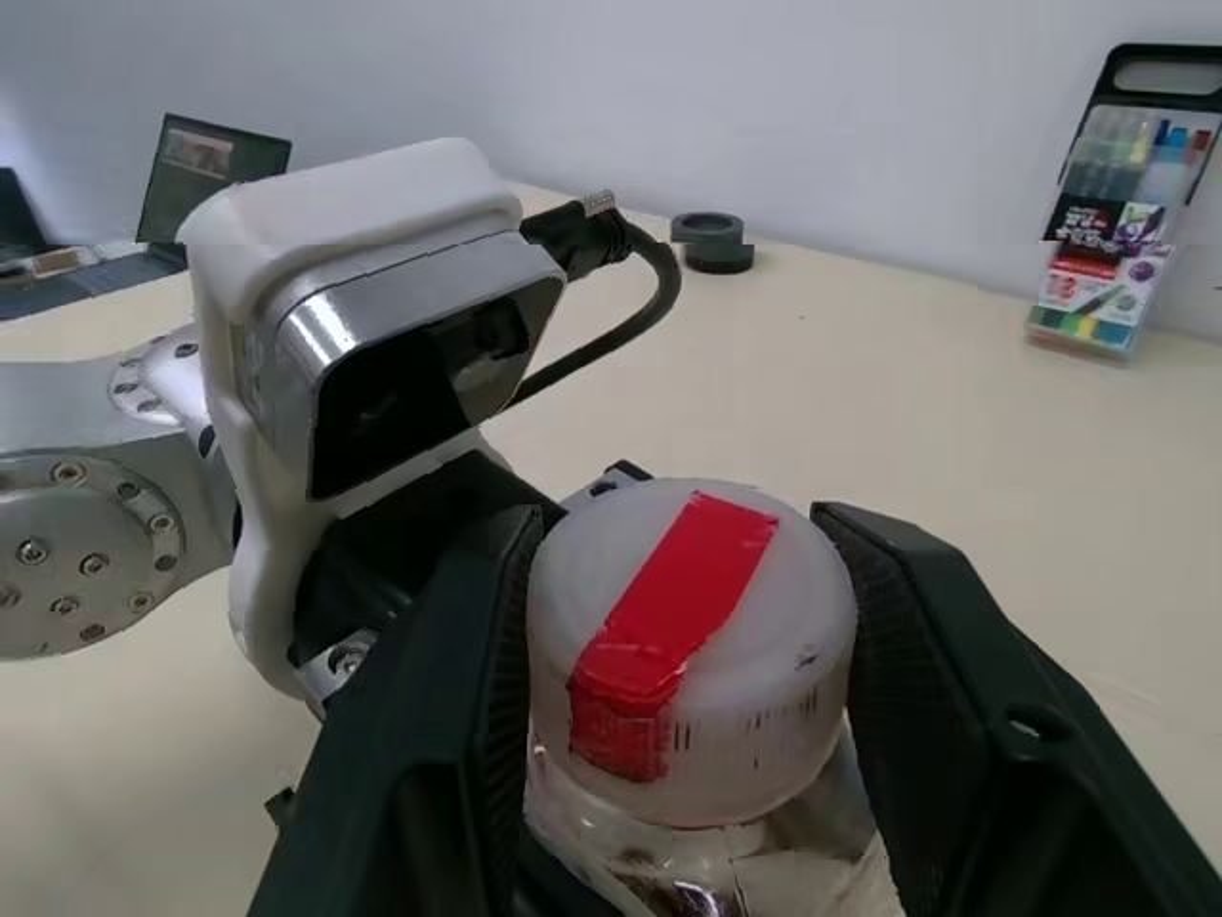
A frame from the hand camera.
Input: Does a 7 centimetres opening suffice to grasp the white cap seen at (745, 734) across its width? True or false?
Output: True
